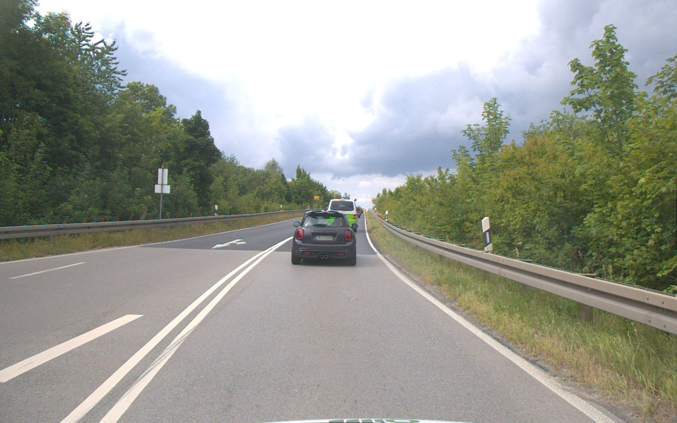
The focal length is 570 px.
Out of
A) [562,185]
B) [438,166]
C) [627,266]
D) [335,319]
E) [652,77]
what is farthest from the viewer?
[438,166]

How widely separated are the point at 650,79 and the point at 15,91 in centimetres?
2853

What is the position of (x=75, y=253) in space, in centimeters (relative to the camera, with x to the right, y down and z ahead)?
(-794, 129, 1681)

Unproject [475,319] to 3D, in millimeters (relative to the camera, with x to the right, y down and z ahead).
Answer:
(1828, 1479, 7908)

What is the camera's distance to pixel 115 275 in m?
12.1

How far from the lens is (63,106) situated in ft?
101

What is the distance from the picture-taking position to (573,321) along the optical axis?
686cm

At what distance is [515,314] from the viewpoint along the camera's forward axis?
7.37 meters

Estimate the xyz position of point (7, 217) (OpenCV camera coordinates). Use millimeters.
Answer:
(-10415, 273, 17622)

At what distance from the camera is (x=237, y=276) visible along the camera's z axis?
484 inches

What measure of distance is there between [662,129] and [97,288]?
9.81 meters

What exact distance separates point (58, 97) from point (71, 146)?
2450 millimetres

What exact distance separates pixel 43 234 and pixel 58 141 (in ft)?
47.0

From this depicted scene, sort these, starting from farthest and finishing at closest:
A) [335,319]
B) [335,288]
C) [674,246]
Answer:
[335,288] > [674,246] > [335,319]

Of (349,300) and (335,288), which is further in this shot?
(335,288)

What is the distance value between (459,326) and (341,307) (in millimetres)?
2118

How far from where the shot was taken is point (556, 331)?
21.3 feet

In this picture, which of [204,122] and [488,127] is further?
[204,122]

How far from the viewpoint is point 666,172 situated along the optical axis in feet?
27.9

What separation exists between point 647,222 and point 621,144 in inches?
78.4

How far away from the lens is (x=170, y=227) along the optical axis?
25122 millimetres

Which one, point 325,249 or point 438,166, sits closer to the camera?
point 325,249

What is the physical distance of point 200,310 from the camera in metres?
8.50
